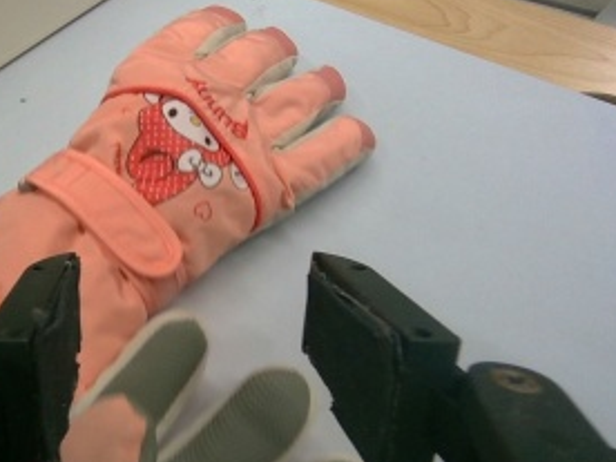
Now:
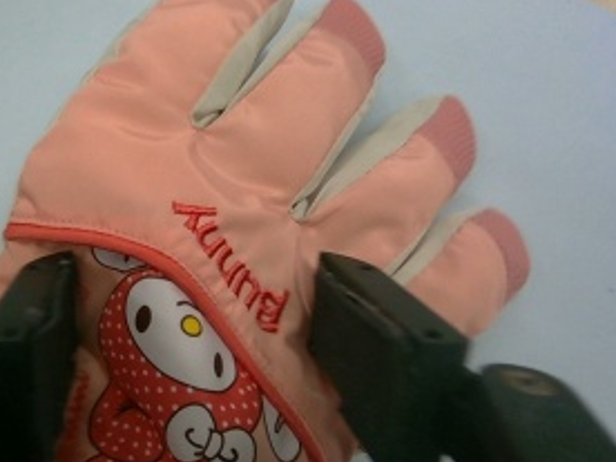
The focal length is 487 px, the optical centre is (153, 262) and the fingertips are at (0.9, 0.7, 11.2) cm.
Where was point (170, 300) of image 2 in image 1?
[185, 110]
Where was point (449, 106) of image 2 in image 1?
[329, 69]
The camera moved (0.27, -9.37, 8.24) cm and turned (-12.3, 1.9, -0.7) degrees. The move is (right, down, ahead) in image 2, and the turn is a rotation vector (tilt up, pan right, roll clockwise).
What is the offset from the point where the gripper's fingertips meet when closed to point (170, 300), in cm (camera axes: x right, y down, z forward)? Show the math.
Match in image 1: (185, 110)
Lens distortion: small
Corrected for the turn = (185, 110) rotated by (12.3, -1.9, 0.7) degrees = (174, -14)
Shift in y = -14 - 300 = -314 px
Pixels from centre = -14 - 262 = -276 px
Depth = (focal length · move down - pixels from centre · move ahead) / shift = (487 · (-9.37) - (-276) · 8.24) / (-314) = (-4563.19 - (-2274.24)) / (-314) = -2288.95 / (-314) = 7.3 cm
Right of the camera = (x - centre x) · depth / focal length = (170 - 153) · 7.3 / 487 = 0.3 cm
Down from the camera = (y - centre y) · depth / focal length = (300 - 262) · 7.3 / 487 = 0.6 cm
From the fingertips = (right, down, depth) - fingertips = (0.3, 0.6, 7.3) - (0.9, 0.7, 11.2) = (-0.6, -0.1, -3.9) cm
Would the fingertips close on that exact spot? maybe
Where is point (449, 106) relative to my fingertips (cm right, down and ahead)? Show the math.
Match in image 1: (329, 69)
Lens distortion: small
Corrected for the turn = (329, 69) rotated by (12.3, -1.9, 0.7) degrees = (334, -60)
Shift in y = -60 - 106 = -166 px
Pixels from centre = -60 - 262 = -322 px
Depth = (focal length · move down - pixels from centre · move ahead) / shift = (487 · (-9.37) - (-322) · 8.24) / (-166) = (-4563.19 - (-2653.28)) / (-166) = -1909.91 / (-166) = 11.5 cm
Right of the camera = (x - centre x) · depth / focal length = (449 - 153) · 11.5 / 487 = 7.0 cm
Down from the camera = (y - centre y) · depth / focal length = (106 - 262) · 11.5 / 487 = -3.7 cm
From the fingertips = (right, down, depth) - fingertips = (7.0, -3.7, 11.5) - (0.9, 0.7, 11.2) = (6.1, -4.4, 0.3) cm
Would the fingertips close on that exact spot? no
